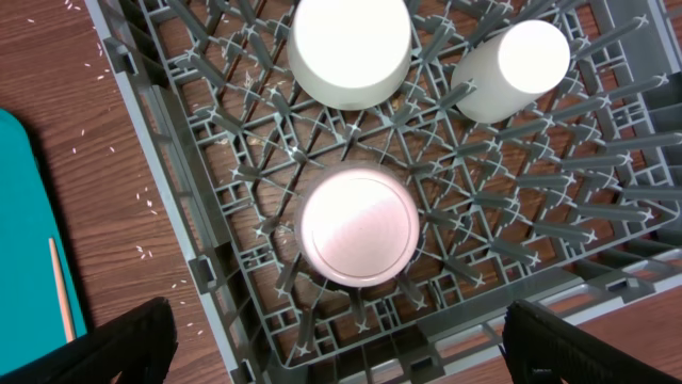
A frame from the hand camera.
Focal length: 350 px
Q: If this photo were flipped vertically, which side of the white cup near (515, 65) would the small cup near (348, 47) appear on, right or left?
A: Left.
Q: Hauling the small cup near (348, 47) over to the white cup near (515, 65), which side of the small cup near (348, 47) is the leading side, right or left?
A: Right.
